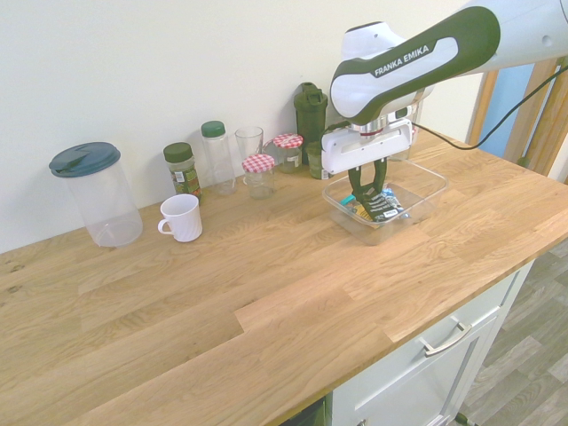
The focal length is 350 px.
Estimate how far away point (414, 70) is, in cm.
42.7
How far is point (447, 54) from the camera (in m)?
0.391
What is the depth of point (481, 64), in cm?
38.2
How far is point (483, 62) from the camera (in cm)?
37.8
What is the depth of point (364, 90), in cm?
49.0
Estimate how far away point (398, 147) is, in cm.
72.4
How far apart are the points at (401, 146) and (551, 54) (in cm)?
36.7
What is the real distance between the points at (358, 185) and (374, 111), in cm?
25.7
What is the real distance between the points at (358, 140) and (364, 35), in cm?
18.8
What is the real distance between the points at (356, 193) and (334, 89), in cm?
28.7
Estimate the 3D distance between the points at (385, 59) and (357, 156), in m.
0.261
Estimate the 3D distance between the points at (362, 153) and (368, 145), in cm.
2.1
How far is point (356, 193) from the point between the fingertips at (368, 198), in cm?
3.8
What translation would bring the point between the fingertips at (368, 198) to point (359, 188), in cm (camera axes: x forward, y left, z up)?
-3.6, 2.8, 1.9
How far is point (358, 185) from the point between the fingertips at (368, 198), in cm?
5.7
